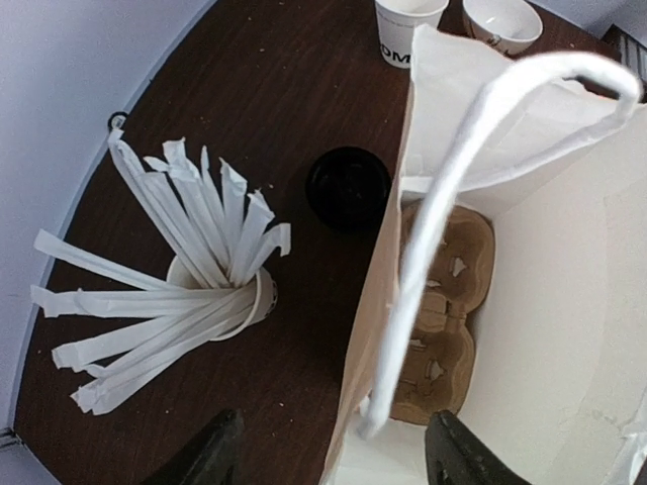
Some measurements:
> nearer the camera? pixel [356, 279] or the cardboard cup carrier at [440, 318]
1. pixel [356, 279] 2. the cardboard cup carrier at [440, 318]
2
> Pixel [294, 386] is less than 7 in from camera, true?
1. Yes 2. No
2
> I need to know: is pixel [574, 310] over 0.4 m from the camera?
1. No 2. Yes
1
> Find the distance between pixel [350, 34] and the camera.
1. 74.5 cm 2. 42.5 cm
2
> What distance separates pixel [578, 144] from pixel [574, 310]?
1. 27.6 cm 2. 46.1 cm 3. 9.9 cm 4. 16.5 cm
3
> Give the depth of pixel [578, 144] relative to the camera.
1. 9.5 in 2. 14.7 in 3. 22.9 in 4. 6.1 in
4
